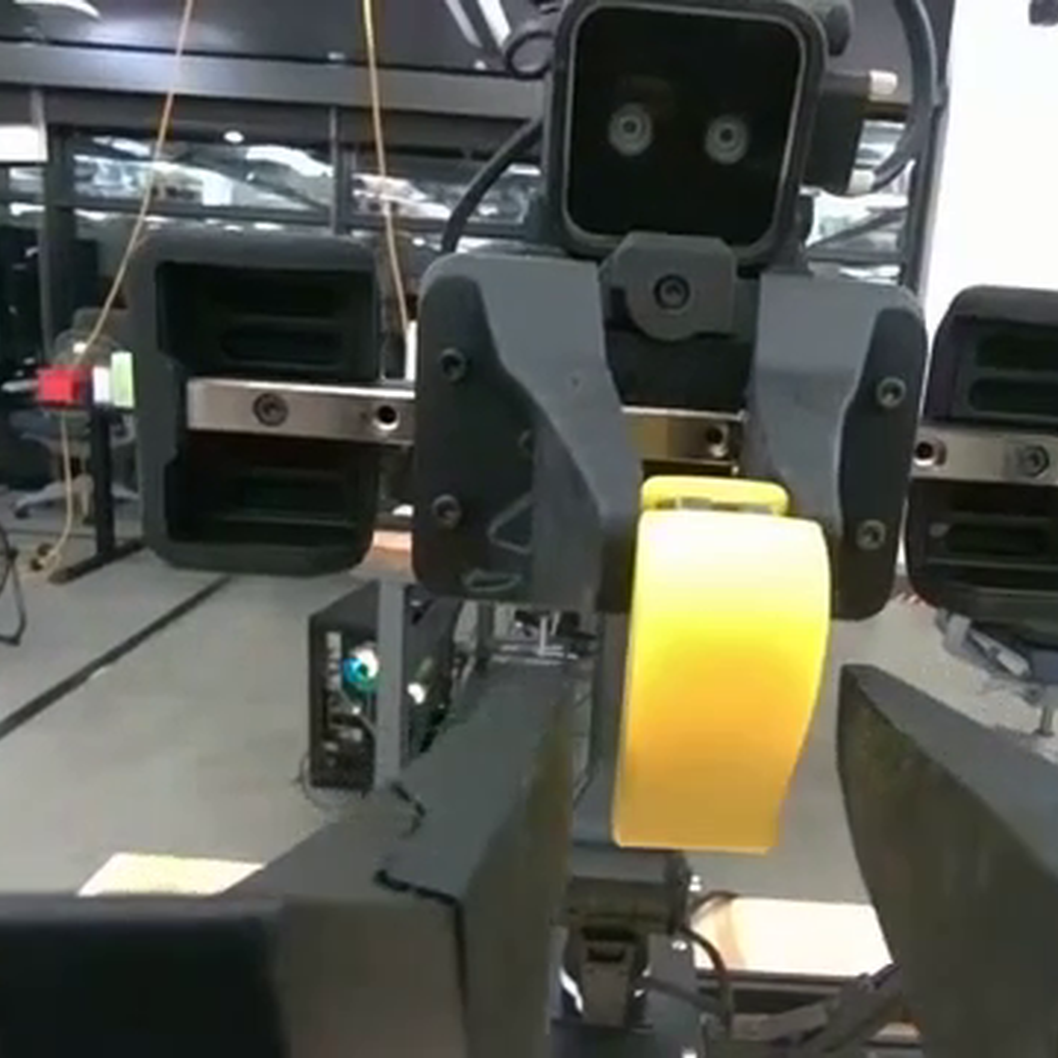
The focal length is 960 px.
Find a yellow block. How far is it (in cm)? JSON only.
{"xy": [727, 648], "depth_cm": 8.7}
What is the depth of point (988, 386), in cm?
18.5
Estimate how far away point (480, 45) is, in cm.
480.5
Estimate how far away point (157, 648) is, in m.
3.528
